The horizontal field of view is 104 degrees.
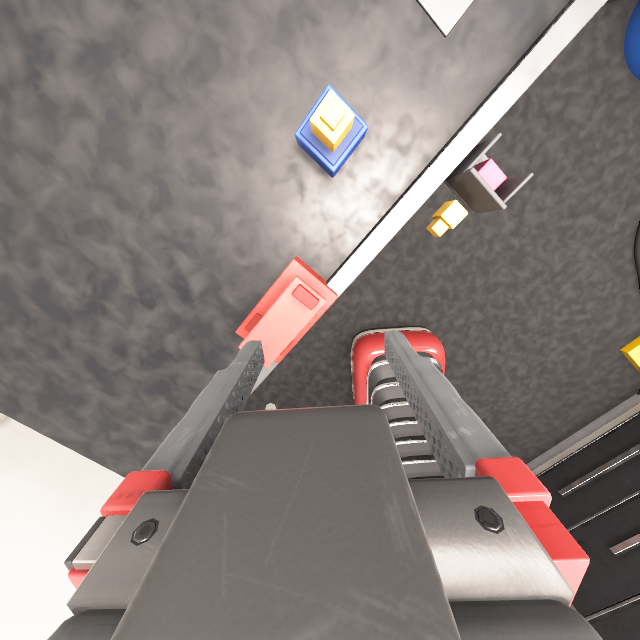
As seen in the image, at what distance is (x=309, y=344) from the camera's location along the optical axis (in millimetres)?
1434

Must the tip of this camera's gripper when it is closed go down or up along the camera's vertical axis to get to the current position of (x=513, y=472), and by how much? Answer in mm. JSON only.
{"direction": "down", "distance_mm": 21}

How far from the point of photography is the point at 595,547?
1231mm

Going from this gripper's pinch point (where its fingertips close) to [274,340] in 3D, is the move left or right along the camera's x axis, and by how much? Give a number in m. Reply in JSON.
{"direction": "left", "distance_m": 0.069}

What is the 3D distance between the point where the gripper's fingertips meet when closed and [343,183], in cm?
31.5

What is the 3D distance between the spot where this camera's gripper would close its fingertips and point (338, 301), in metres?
1.187

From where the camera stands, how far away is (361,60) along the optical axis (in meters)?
0.333

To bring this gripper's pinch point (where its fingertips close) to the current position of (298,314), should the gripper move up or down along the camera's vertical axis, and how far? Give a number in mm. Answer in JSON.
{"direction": "up", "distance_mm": 26}

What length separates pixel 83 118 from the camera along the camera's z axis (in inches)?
14.18

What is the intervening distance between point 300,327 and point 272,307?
0.049 m

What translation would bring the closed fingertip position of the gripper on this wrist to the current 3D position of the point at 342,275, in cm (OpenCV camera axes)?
(3.4, -8.9, 23.2)

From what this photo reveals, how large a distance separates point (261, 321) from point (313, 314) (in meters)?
0.075

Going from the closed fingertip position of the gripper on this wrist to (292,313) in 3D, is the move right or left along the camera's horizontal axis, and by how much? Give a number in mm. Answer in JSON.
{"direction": "left", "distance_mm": 41}

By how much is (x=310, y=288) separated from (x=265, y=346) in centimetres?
11.1

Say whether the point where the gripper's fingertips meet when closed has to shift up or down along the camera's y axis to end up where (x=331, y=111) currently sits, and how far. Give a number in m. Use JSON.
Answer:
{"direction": "up", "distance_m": 0.251}

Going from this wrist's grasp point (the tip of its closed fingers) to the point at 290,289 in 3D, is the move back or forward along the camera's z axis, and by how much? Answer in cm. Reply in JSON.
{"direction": "forward", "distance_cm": 17.5}

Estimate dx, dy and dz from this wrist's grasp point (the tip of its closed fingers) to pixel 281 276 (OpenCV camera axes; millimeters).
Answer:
(-62, -86, 220)

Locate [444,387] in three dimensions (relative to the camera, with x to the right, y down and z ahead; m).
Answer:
(0.051, 0.027, 0.101)

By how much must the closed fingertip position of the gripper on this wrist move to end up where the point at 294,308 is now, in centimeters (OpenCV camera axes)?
(-3.8, -3.4, 18.4)

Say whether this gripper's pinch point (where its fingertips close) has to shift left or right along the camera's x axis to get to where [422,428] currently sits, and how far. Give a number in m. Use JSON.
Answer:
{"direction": "right", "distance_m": 0.039}
